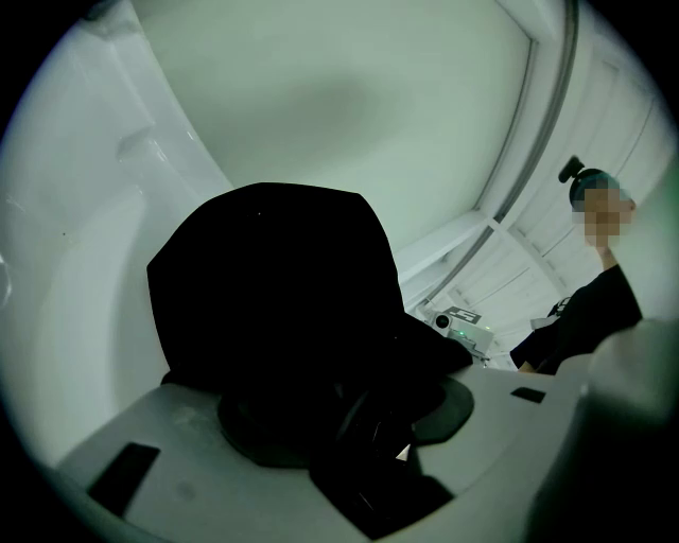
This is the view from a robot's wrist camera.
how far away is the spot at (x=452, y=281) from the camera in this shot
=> 91.4 in
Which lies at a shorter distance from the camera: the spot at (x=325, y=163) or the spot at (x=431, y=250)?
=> The spot at (x=325, y=163)
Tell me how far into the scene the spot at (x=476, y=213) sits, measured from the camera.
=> 48.0 in
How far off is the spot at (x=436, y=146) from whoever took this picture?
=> 21.1 in
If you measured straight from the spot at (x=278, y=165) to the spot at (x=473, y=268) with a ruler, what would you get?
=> 98.8 in
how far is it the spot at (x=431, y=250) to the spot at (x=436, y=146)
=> 29.9 in
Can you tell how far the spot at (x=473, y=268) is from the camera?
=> 72.7 in
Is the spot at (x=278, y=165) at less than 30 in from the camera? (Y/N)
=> Y
